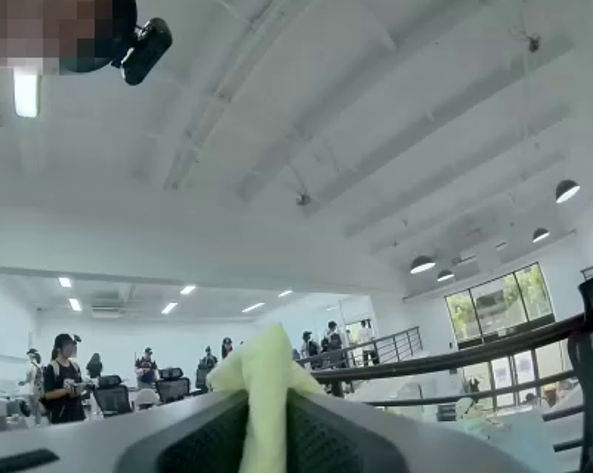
Input: Which is further off, point (261, 142) or point (323, 311)?
Output: Of point (261, 142) and point (323, 311), the one with the larger depth is point (323, 311).
Input: How much distance separates the camera from point (244, 139)? (in m)
Output: From the viewpoint of this photo, point (244, 139) is 2.78 m away.
Input: Point (459, 222) is it farther from camera than point (130, 160)?
Output: Yes.
Input: what is distance of point (173, 379) to the camera
(in m)
Output: Along the camera's viewing axis, point (173, 379) is 2.41 m out.
Input: Give the 3D distance separating point (130, 160) and point (323, 311). (in m)
Output: The estimated distance from point (323, 311) to point (130, 160) is 5.45 m.
Input: How far is point (241, 220) from me, looking through this camera? (in m)
Output: Seen from the camera, point (241, 220) lies at a depth of 3.53 m.
